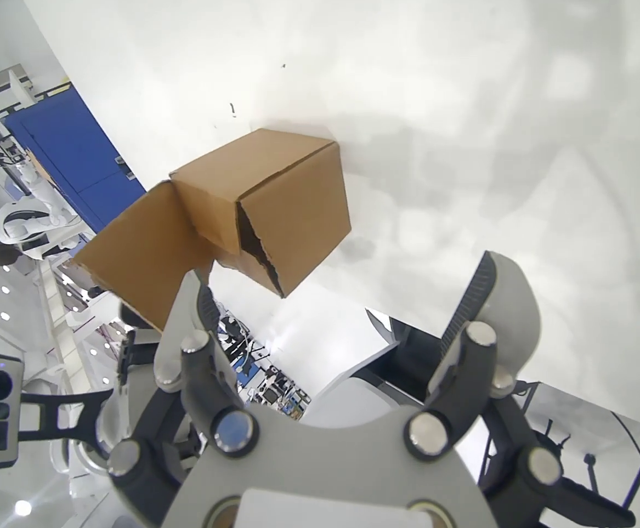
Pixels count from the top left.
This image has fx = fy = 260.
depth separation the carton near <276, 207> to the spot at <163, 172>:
268 millimetres
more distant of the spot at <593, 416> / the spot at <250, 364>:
the spot at <250, 364>
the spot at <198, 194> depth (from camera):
149 millimetres
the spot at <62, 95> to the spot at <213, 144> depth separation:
579 millimetres
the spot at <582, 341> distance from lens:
147 millimetres
